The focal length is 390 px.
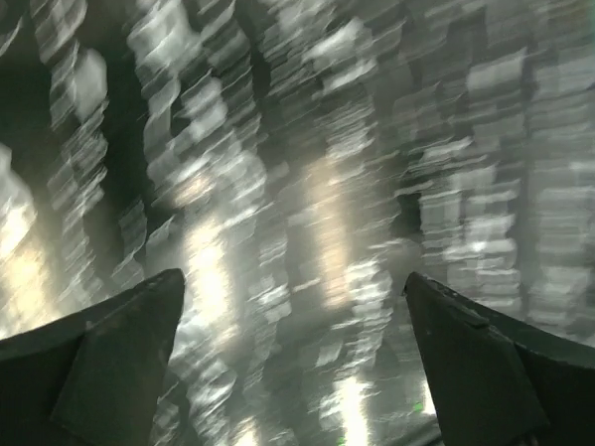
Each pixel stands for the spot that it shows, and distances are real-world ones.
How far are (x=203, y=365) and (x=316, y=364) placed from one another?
9.7 cm

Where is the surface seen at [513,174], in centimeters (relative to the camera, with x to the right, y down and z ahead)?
(21.9, -5.0, 38.9)

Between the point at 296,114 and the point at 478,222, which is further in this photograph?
the point at 478,222

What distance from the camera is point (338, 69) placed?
0.952 feet

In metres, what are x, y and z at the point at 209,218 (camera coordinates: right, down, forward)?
(-0.061, -0.003, 0.269)

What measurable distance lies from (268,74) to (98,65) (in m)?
0.106

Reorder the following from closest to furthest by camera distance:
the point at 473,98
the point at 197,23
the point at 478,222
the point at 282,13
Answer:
the point at 197,23 → the point at 282,13 → the point at 473,98 → the point at 478,222

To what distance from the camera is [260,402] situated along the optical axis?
1.022 feet

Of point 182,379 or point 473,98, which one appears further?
point 473,98

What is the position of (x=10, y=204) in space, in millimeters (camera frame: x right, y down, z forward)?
(-164, -11, 220)

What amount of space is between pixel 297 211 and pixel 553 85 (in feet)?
1.017

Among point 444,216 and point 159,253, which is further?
point 444,216

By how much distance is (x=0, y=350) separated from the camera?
68 millimetres

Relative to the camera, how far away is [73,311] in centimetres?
24.3

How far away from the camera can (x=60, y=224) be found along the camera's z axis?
0.232m

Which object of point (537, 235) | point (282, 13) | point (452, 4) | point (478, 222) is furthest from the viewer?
point (537, 235)

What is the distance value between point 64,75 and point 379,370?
33.6 centimetres

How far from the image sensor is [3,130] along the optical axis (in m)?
0.214

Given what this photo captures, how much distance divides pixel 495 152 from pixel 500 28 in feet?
0.366

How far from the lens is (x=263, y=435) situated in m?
0.318

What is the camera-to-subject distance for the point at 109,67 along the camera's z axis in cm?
22.9

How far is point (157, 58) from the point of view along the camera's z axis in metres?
0.239

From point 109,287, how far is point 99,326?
0.589ft
